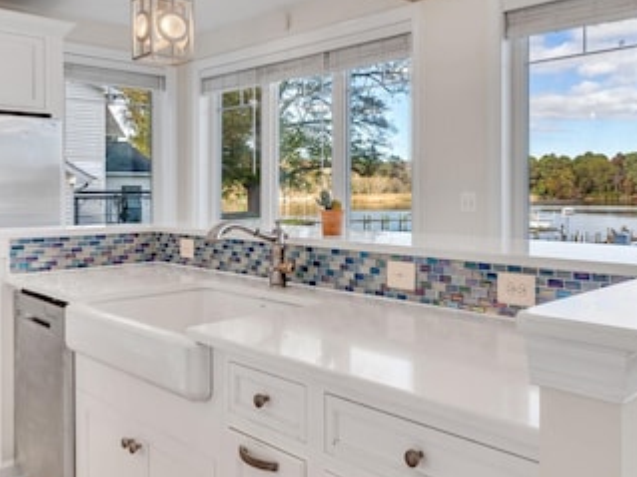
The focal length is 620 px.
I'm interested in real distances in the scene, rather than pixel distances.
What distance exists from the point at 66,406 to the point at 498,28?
2.70m

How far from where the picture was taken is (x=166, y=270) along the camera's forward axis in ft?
9.86

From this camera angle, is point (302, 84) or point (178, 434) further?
point (302, 84)

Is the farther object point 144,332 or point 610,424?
point 144,332

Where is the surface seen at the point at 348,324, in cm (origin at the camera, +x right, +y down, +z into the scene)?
(9, 22, 168)

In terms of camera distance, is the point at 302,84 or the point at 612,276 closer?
the point at 612,276

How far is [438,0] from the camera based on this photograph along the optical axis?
11.9 feet

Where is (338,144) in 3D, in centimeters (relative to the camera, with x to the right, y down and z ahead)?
(16, -71, 468)

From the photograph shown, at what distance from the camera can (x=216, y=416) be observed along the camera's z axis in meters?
1.65

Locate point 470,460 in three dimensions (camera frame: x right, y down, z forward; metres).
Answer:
(0.25, 0.36, 1.03)

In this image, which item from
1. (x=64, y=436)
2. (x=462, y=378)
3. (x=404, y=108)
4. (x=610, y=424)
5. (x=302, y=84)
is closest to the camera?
(x=610, y=424)

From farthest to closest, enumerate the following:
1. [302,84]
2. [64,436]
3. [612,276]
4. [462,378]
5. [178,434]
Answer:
[302,84] → [64,436] → [178,434] → [612,276] → [462,378]

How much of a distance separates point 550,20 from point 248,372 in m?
2.56

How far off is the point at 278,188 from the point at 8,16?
2169 millimetres

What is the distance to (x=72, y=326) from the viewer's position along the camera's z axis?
7.31 ft

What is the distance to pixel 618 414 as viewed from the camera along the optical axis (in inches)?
29.7

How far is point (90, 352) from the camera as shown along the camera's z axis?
213 cm

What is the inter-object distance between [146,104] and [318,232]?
155 inches

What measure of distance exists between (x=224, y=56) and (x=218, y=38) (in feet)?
0.76

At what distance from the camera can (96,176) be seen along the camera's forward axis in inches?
222

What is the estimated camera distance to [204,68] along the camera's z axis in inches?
229

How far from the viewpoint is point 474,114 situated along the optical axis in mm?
3491

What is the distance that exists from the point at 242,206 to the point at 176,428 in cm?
393
